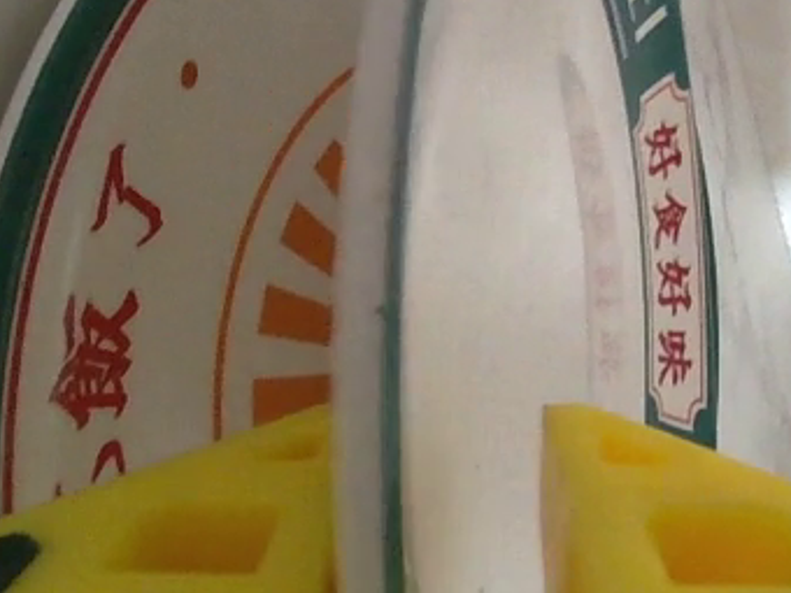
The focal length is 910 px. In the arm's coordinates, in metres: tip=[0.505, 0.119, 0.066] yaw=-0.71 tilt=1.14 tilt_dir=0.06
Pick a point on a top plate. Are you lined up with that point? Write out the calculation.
Top plate: pixel (529, 194)
Where the gripper would land, going straight down: (234, 425)
Gap right in the picture ~ 0.041 m
Gap up in the picture ~ 0.032 m
Picture right, in the arm's axes = (cos(yaw), sin(yaw)) = (cos(-0.71), sin(-0.71)) = (0.758, -0.652)
Picture up, in the arm's axes = (-sin(yaw), cos(yaw)) = (0.652, 0.758)
Move = gap right * picture right + gap up * picture up = 0.041 * (0.758, -0.652) + 0.032 * (0.652, 0.758) = (0.052, -0.002) m
Target = tip + move = (0.505, 0.119) + (0.052, -0.002) = (0.557, 0.117) m
Length of the move = sqrt(0.052**2 + (-0.002)**2) = 0.052 m
Lined up (within 0.02 m)? 0.052 >= 0.02, so no
